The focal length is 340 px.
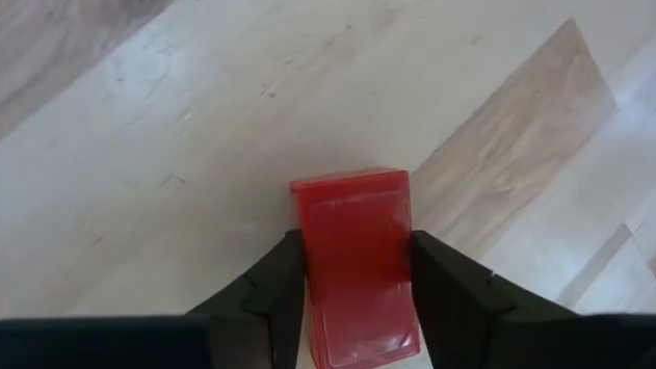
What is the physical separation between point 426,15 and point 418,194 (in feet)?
0.174

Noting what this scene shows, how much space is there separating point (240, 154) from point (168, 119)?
20 millimetres

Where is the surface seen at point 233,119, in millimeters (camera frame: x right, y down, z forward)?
(-25, -18, 91)

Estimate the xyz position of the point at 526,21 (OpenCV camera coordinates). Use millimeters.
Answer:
(62, -51, 105)

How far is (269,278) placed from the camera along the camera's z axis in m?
0.072

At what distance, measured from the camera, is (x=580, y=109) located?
114 mm

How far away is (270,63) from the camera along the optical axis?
0.090 metres

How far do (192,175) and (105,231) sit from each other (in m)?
0.027

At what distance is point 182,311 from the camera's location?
0.313ft

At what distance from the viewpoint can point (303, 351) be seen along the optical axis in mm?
107

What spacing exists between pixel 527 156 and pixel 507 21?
44mm

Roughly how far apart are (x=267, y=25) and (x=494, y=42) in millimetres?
69

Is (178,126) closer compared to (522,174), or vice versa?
(178,126)

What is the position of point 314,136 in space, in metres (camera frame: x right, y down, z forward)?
(-0.004, -0.014, 0.096)

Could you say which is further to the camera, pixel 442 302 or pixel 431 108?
pixel 431 108

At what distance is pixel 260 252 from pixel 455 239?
6.4 centimetres

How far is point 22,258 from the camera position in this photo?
0.085m

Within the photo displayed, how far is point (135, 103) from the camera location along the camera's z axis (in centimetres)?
8.5

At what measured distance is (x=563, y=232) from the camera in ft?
0.395

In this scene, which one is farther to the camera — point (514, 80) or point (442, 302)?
point (514, 80)

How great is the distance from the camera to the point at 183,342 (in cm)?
3.4
